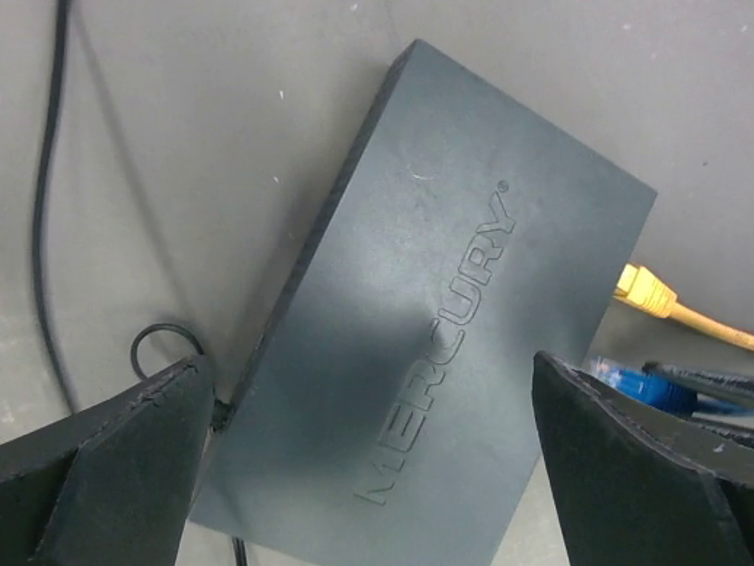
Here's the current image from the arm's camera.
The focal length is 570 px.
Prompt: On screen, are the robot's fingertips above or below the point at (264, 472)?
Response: above

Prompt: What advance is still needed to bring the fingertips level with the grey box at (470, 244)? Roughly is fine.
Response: 46mm

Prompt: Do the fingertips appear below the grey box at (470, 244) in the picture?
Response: yes

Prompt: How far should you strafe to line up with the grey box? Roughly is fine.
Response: 31mm to the right

